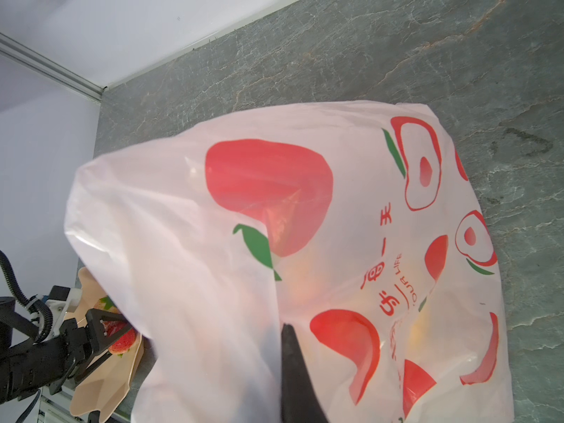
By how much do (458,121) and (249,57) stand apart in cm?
35.8

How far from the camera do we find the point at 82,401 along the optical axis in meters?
0.44

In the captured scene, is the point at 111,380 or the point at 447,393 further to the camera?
the point at 111,380

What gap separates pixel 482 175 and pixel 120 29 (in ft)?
2.33

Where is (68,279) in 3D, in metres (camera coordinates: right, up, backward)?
(-0.585, -0.173, -0.644)

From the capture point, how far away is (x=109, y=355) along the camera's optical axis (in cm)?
45.3

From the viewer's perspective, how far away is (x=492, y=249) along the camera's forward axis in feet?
0.77

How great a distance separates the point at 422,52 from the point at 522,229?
0.763 ft

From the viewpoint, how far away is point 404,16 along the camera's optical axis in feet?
1.07

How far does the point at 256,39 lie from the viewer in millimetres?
439

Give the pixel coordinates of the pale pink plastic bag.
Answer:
[339, 219]

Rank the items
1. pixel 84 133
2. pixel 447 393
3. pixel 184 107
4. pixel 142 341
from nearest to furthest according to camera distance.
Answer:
pixel 447 393 → pixel 142 341 → pixel 184 107 → pixel 84 133

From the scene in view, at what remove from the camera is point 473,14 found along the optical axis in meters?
0.29

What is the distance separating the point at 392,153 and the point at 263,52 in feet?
1.26

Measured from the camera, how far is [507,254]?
0.832ft

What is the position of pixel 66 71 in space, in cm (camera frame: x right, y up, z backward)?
(-58.7, 35.6, -62.4)

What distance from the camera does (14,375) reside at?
0.31 m

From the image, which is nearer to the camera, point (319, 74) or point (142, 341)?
point (319, 74)
